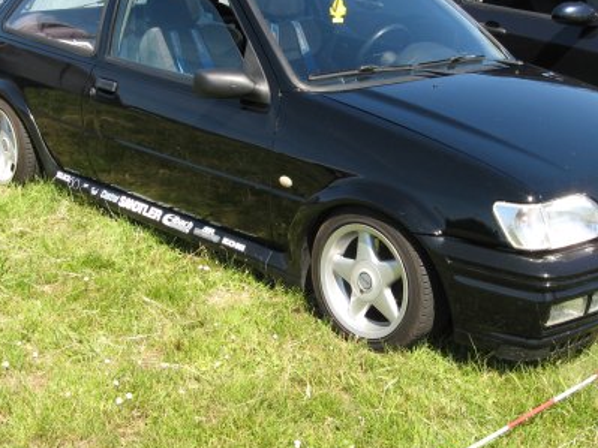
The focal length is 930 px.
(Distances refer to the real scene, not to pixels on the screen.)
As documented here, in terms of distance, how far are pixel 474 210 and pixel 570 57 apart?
9.38 feet

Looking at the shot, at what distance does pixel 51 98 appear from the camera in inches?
191

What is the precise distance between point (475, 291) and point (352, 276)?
1.81 feet

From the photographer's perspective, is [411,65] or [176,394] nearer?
[176,394]

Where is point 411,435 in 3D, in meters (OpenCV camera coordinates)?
(0.36, 0.68, 3.05)

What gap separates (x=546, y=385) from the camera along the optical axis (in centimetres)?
327

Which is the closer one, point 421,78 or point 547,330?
point 547,330

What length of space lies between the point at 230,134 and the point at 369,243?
2.75 ft

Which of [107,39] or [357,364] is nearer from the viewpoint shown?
[357,364]

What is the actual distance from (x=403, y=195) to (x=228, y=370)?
914mm

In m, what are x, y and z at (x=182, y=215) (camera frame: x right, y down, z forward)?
(-0.53, -0.04, 4.30)

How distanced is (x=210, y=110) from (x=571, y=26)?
2683mm

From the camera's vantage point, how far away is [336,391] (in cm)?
331

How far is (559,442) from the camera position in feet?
9.81

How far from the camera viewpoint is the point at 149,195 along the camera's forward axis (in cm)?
446

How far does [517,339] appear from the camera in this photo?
3151 mm

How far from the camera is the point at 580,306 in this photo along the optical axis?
3.14 metres

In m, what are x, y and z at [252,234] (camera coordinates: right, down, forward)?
(-0.20, 0.04, 3.95)

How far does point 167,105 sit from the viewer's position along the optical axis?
4157mm

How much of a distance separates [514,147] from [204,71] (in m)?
1.29

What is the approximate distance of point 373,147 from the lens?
11.2 ft
